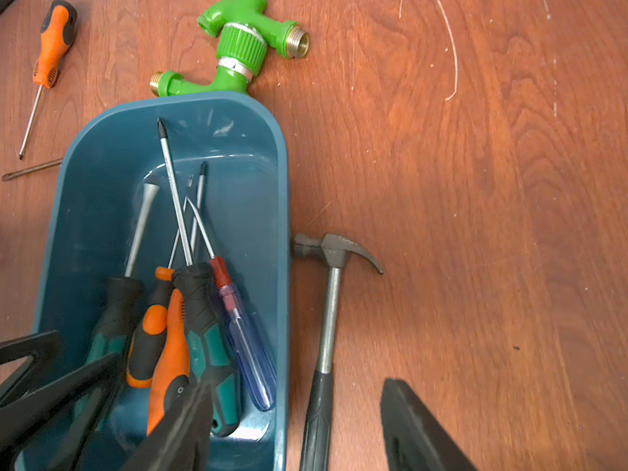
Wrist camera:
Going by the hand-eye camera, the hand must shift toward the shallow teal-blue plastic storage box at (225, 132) up.
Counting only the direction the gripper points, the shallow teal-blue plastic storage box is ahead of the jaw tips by 18 centimetres.
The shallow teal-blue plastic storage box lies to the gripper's left.
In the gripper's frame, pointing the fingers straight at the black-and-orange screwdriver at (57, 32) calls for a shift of 25 centimetres to the left and 10 centimetres up.
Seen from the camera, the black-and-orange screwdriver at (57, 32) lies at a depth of 32 centimetres.
